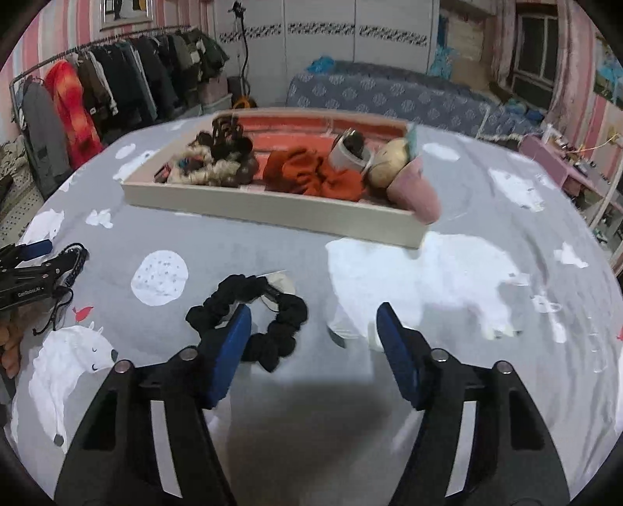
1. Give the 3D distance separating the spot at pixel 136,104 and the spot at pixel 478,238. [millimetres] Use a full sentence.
Measured in 3D, the distance from the spot at pixel 136,104 to the spot at pixel 478,238 is 1939 millimetres.
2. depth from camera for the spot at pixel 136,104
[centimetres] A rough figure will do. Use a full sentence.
From the lens, the spot at pixel 136,104 is about 112 centimetres away.
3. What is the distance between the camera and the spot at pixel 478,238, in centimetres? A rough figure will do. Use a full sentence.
In camera coordinates, the spot at pixel 478,238 has a depth of 19 centimetres.
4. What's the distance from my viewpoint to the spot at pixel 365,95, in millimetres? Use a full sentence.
In camera coordinates, the spot at pixel 365,95 has a depth of 1194 millimetres.
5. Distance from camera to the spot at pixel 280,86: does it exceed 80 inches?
Yes
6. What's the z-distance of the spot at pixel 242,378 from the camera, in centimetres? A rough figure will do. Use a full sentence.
The spot at pixel 242,378 lies at roughly 12 centimetres from the camera.
